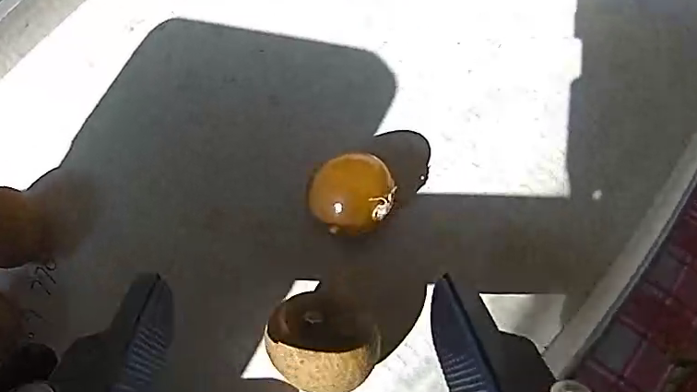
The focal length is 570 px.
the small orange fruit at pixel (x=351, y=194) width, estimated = 2 centimeters
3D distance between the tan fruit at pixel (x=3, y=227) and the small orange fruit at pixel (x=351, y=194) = 10 centimeters
